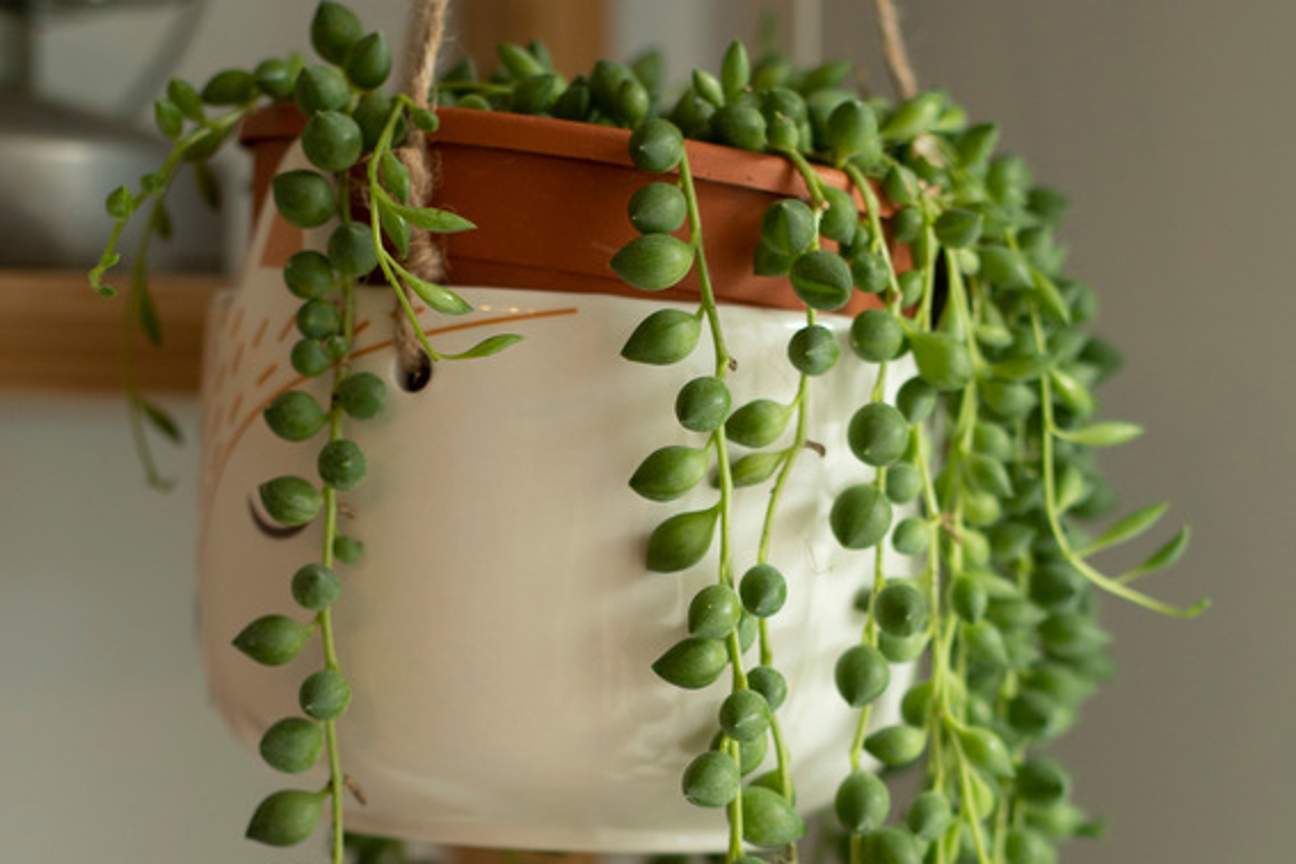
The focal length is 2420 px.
<question>Sanity check: how long is the terracotta pot rim really, in cm? Number only.</question>
<answer>11.5</answer>
<question>Verify: width of the hanging planter at (522, 508) > 20 cm? Answer yes or no.</question>
<answer>no</answer>
<question>Can you estimate how far the hanging planter at (522, 508) is from the terracotta pot rim at (577, 147), in cm? Number only.</question>
<answer>6.4</answer>
